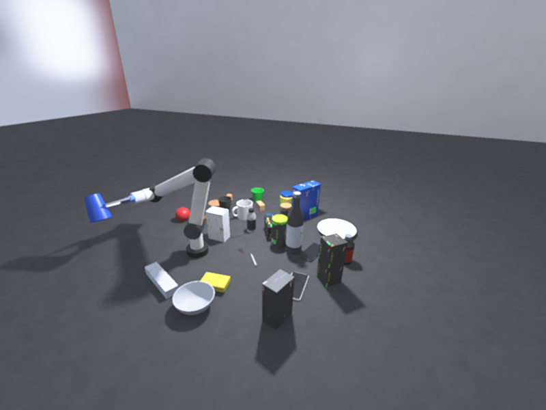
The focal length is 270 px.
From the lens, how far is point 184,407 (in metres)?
0.696

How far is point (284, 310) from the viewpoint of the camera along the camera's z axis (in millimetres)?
913

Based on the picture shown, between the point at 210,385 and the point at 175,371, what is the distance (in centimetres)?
11.3

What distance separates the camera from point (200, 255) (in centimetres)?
123.9

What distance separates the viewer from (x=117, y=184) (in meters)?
2.016

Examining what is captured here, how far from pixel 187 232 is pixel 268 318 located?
1.719ft

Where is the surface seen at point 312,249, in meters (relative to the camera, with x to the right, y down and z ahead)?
(0.193, 0.212, 1.311)

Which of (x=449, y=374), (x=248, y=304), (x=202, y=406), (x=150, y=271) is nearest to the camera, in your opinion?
(x=202, y=406)

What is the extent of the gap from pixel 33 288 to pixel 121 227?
47.4cm

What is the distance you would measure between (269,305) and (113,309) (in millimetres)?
567

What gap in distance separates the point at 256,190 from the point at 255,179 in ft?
1.228

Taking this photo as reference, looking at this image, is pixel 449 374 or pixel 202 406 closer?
pixel 202 406

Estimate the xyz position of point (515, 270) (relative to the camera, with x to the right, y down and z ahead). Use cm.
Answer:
(107.5, 29.2, 120.4)

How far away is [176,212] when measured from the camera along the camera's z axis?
150.9 cm

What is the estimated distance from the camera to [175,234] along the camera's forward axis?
55.81 inches

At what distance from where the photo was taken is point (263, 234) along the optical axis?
1439 millimetres

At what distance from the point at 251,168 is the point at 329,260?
1.516 metres

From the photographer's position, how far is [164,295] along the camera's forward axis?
102.6 cm

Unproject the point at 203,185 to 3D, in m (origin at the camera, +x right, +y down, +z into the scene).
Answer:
(-0.282, -0.079, 1.106)

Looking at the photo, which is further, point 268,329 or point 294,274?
point 294,274

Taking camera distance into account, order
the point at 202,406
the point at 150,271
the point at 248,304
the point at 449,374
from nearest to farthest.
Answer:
1. the point at 202,406
2. the point at 449,374
3. the point at 248,304
4. the point at 150,271

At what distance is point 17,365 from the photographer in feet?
2.580
